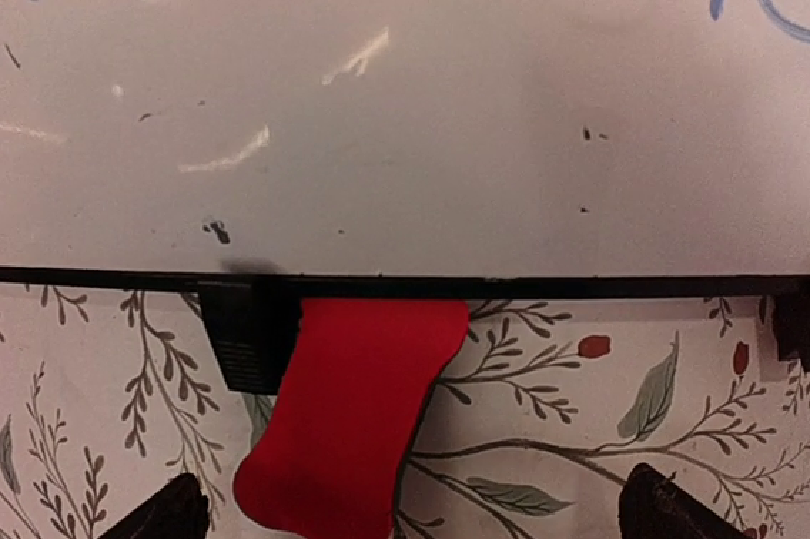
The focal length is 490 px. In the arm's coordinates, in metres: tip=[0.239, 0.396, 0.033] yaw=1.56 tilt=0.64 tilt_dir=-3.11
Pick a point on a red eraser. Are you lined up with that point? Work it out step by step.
Red eraser: at (350, 421)
Going straight down, the gripper lands at: (417, 474)
Gap right in the image ≈ -0.013 m
Gap up in the image ≈ 0.017 m
Image right, in the arm's axes = (cos(yaw), sin(yaw)) = (cos(1.56), sin(1.56)) = (0.011, 1.000)
Image up, in the arm's axes = (-sin(yaw), cos(yaw)) = (-1.000, 0.011)
Move = gap right × image right + gap up × image up = -0.013 × (0.011, 1.000) + 0.017 × (-1.000, 0.011) = (-0.017, -0.013) m
Goal = tip + move = (0.239, 0.396) + (-0.017, -0.013) = (0.222, 0.383) m
Distance to move = √((-0.017)² + (-0.013)²) = 0.021 m
Lined up (within 0.02 m)? 0.021 ≥ 0.02, so no
